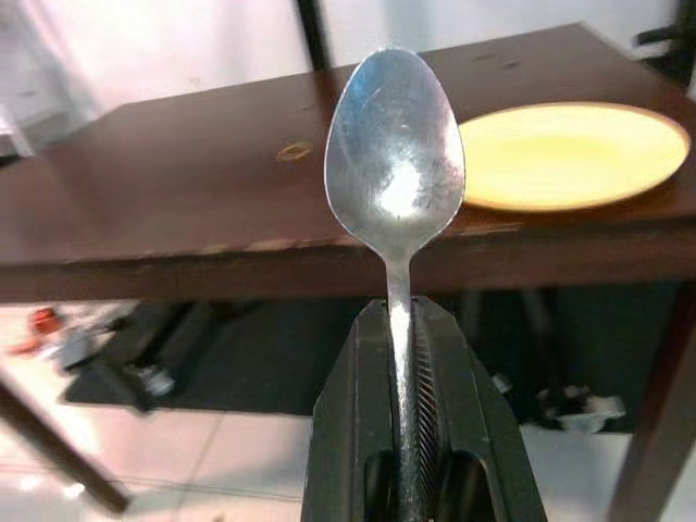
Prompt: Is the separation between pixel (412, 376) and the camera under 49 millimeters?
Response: nope

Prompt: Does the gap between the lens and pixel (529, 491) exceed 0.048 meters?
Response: yep

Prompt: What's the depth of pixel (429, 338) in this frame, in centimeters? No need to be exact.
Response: Approximately 9 centimeters.

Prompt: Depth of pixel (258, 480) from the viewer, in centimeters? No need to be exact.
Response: Roughly 90 centimeters.

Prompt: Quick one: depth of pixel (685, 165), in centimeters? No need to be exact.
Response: It's about 37 centimeters away.

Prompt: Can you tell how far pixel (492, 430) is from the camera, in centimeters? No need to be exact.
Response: Estimated at 7 centimeters.

